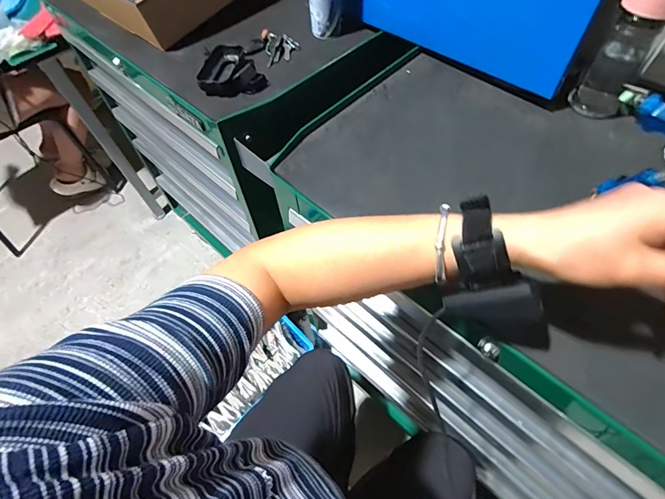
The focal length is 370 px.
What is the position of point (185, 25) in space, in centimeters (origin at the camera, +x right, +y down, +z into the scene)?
(-26.6, -40.7, 67.0)

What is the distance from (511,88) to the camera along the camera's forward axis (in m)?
0.556

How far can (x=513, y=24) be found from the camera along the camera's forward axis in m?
0.666

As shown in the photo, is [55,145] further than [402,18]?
Yes

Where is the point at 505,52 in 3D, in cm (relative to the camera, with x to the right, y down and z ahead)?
(32.0, -36.6, 68.4)

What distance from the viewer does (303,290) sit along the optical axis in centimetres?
30.6

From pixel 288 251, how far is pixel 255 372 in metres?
0.780

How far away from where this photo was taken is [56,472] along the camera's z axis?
15.9cm

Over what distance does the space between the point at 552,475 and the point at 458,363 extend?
204 millimetres

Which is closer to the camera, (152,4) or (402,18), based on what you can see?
(152,4)

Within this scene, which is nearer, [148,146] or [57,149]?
[148,146]

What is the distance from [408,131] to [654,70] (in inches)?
15.54

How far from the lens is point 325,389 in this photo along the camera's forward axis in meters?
0.702

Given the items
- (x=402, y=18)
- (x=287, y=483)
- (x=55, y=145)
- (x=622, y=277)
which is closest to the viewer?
(x=622, y=277)

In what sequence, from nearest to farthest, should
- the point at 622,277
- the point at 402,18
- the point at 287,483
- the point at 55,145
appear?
the point at 622,277 → the point at 287,483 → the point at 402,18 → the point at 55,145

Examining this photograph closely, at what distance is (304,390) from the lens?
697mm

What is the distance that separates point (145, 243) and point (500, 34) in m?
1.511

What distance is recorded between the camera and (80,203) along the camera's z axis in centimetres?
175.9

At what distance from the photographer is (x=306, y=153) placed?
49.3 cm

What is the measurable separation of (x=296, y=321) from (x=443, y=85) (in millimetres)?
897

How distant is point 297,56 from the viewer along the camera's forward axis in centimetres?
64.2

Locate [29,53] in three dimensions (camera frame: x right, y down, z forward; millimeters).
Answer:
(-774, -501, 942)

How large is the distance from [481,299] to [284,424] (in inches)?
19.63
